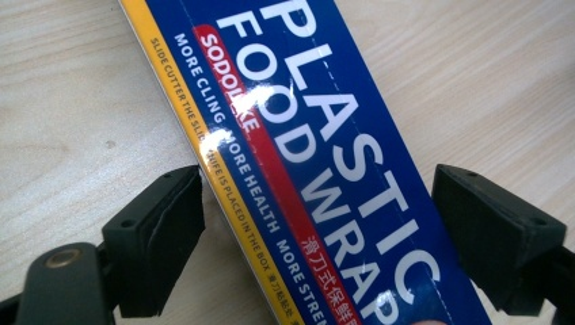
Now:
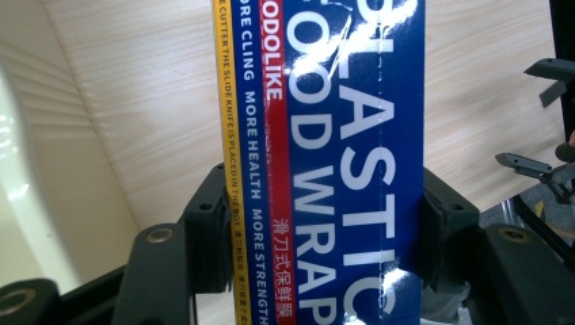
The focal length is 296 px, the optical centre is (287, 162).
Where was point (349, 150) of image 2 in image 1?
moved
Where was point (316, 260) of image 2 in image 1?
moved
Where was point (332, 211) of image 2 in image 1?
moved
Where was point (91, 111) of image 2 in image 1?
out of view
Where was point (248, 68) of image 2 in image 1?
moved
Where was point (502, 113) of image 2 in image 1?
out of view
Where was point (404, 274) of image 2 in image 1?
moved
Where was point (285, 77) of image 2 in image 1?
moved
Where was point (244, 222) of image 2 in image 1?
moved
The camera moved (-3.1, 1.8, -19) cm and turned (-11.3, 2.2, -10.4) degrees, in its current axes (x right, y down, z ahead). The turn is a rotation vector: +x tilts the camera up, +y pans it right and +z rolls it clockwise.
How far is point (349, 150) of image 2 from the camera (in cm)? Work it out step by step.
Same point in image 1: it moved, so can't triangulate
Depth by eye ≈ 7.4 cm
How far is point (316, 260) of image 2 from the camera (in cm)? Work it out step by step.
Same point in image 1: it moved, so can't triangulate
Depth by eye ≈ 8.0 cm
